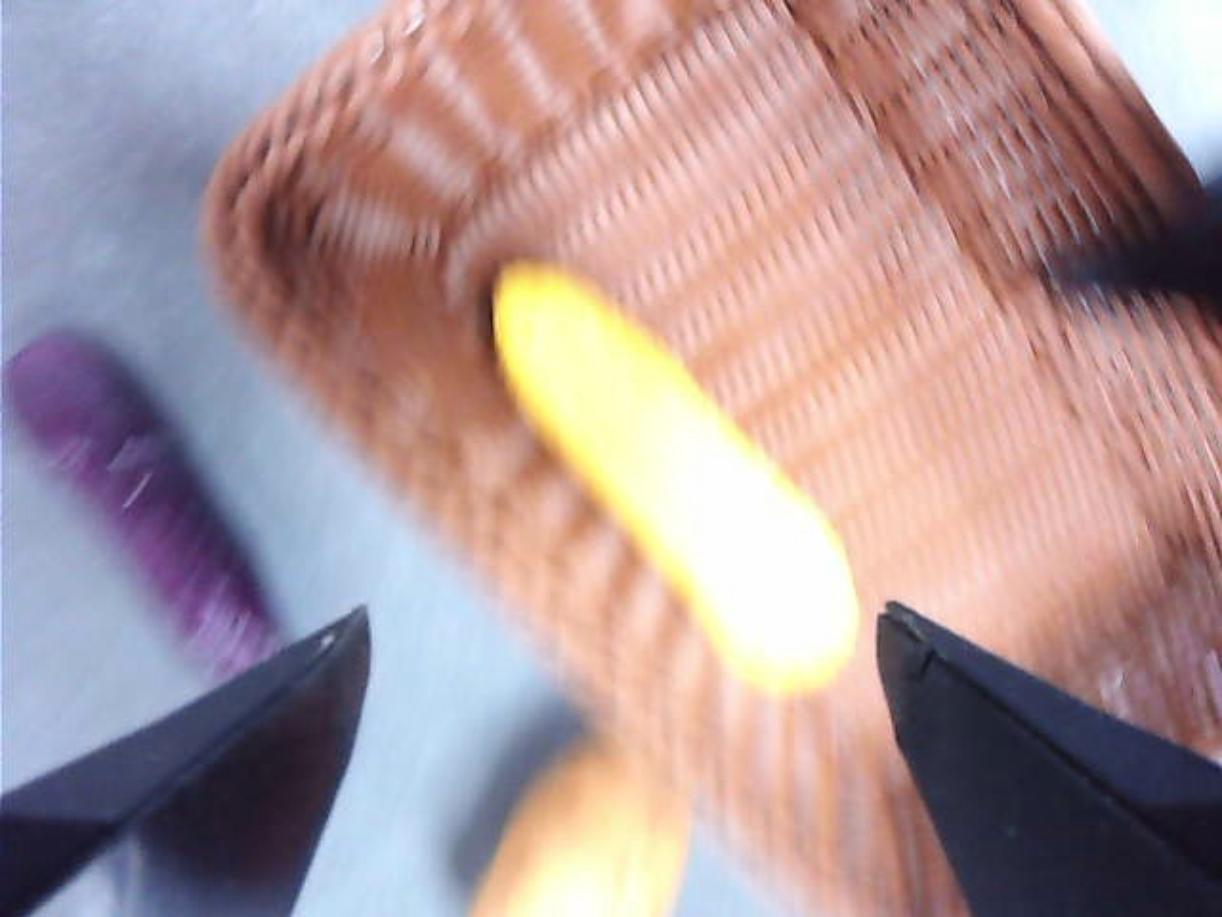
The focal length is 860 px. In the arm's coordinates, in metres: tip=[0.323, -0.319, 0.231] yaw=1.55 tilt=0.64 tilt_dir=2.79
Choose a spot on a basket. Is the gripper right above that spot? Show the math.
Basket: pixel (936, 190)
Where the gripper would land: (497, 661)
Gap right in the picture ≈ 0.128 m
Gap up in the picture ≈ 0.148 m
Picture right, in the arm's axes = (cos(yaw), sin(yaw)) = (cos(1.55), sin(1.55)) = (0.021, 1.000)
Picture up, in the arm's axes = (-sin(yaw), cos(yaw)) = (-1.000, 0.021)
Move = gap right × picture right + gap up × picture up = 0.128 × (0.021, 1.000) + 0.148 × (-1.000, 0.021) = (-0.145, 0.131) m
New position = tip + move = (0.323, -0.319) + (-0.145, 0.131) = (0.178, -0.188) m
Length of the move = √((-0.145)² + 0.131²) = 0.195 m
Lined up (within 0.02 m)? 0.195 ≥ 0.02, so no
